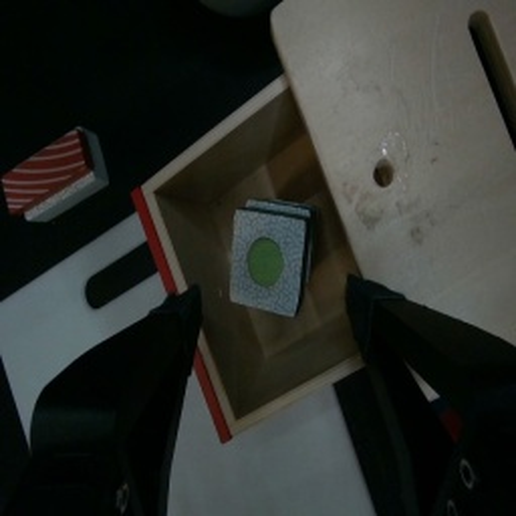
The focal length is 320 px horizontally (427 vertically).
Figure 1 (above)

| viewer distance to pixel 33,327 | 31 cm |
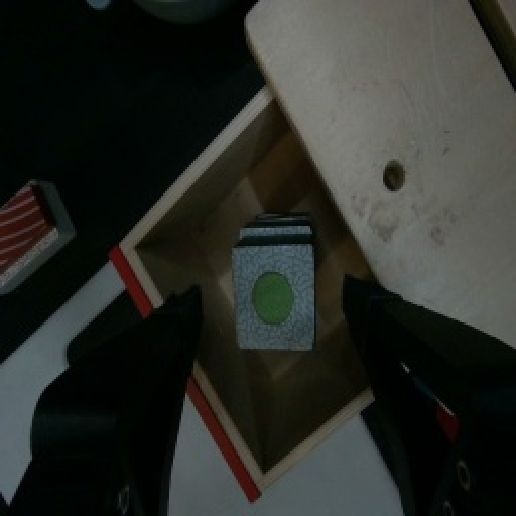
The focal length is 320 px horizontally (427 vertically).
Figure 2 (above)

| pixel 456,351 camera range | 8 cm |
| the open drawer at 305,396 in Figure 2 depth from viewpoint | 18 cm |
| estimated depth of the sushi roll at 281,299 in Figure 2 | 15 cm |
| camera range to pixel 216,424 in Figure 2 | 16 cm |
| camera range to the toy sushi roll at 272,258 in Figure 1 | 17 cm |
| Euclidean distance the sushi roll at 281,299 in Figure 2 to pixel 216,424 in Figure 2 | 6 cm |
